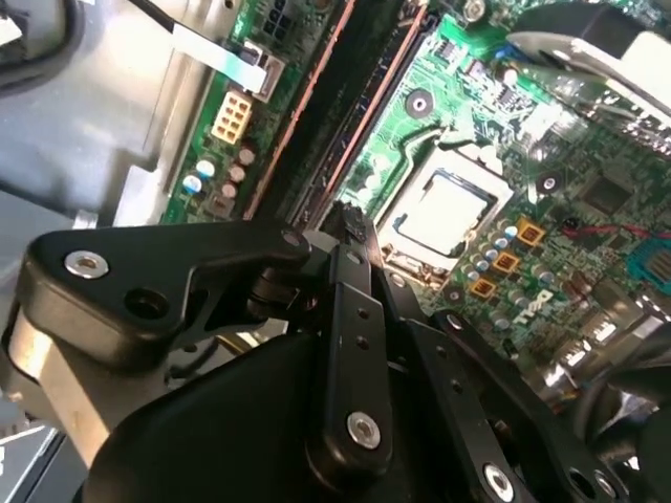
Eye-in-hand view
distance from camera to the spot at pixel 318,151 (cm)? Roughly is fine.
It's 18 centimeters away.
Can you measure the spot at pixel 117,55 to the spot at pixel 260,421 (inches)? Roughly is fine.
It's about 7 inches.
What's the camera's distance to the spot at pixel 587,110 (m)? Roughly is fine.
0.15 meters or so.
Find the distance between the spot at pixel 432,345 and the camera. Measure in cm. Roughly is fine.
Maybe 9 centimeters.
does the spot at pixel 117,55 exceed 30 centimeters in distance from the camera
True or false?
False.
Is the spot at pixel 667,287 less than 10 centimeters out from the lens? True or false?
False.
